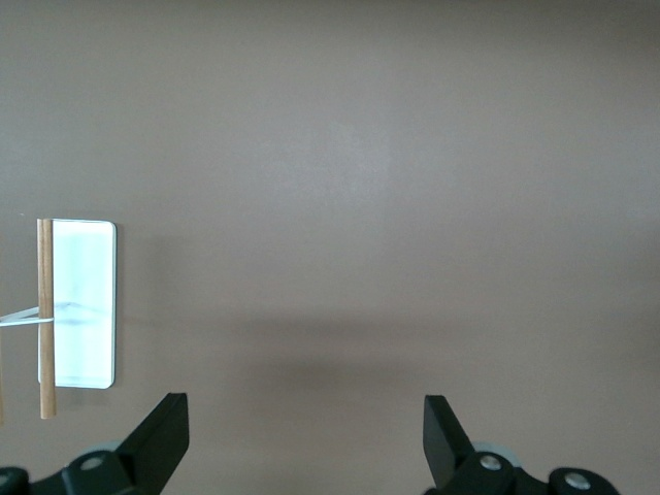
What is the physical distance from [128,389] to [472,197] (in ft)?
1.837

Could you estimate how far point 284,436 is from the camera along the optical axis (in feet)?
1.885

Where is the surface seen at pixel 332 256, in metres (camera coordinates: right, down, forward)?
(-0.001, 0.006, 0.555)

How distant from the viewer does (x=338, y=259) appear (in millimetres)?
555

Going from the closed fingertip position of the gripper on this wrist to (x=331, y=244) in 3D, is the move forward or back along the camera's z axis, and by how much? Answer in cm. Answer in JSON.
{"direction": "forward", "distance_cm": 38.9}

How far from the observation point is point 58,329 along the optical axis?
568mm

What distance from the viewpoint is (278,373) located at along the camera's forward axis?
22.37 inches

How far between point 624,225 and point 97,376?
2.525 feet

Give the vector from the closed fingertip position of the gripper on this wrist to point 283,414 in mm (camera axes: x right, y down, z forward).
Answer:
(-62, 171, 408)

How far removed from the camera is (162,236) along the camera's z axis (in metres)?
0.558

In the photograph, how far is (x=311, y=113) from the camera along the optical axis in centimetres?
54.2

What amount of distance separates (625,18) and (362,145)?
38.2 centimetres

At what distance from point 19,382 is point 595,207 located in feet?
2.804

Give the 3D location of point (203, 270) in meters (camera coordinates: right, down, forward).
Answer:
(-0.182, 0.026, 0.560)

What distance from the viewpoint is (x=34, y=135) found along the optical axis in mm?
553

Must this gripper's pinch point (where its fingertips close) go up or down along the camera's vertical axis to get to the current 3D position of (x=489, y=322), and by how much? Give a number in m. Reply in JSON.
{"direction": "down", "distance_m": 0.036}

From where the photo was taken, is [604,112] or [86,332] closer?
[604,112]

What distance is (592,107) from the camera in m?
0.532

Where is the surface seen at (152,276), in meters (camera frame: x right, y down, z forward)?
(-0.256, 0.035, 0.563)

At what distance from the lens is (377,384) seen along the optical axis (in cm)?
56.6

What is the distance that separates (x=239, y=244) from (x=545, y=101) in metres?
0.458

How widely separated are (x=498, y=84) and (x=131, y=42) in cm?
50.1

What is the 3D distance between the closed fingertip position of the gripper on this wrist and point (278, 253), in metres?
0.402
